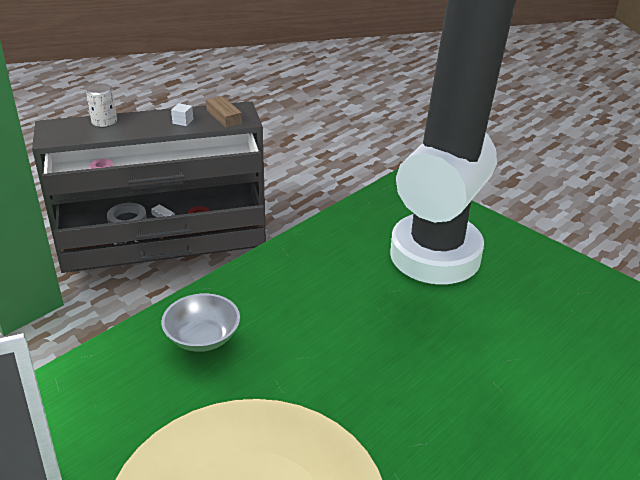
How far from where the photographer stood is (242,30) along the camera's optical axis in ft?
12.55

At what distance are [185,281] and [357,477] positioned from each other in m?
1.75

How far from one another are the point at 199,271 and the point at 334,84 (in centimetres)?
147.7

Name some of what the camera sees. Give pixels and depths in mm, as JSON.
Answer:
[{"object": "bowl", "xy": [200, 321], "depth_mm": 835}]

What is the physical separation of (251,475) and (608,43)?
3903 mm

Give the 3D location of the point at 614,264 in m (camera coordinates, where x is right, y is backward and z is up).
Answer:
(0.963, -2.463, -0.080)

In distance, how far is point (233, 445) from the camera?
0.70m

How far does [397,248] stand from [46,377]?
41.8cm

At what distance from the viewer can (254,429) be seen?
2.322ft

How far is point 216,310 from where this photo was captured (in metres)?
0.84

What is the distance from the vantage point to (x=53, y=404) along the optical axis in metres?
0.74

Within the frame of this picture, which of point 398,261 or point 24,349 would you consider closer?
point 24,349

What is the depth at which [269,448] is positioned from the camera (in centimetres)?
69.7

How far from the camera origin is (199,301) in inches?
32.95

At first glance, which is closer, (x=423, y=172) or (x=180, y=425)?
(x=180, y=425)

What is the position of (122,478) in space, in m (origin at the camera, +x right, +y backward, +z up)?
(-0.171, -0.653, -0.207)

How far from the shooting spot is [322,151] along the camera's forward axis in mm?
3020
